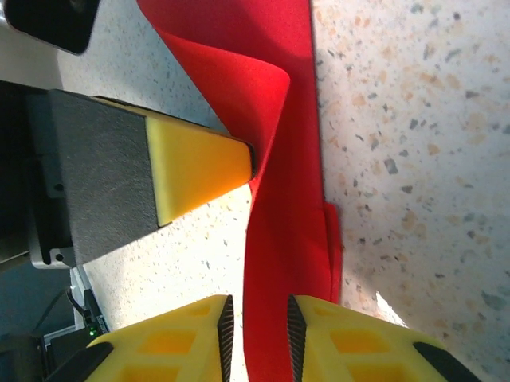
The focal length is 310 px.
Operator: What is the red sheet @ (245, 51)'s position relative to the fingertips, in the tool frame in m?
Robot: 0.006 metres to the left / 0.069 metres up / 0.068 metres forward
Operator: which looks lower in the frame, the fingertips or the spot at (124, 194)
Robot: the fingertips
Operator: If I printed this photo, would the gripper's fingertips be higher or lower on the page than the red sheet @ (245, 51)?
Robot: lower
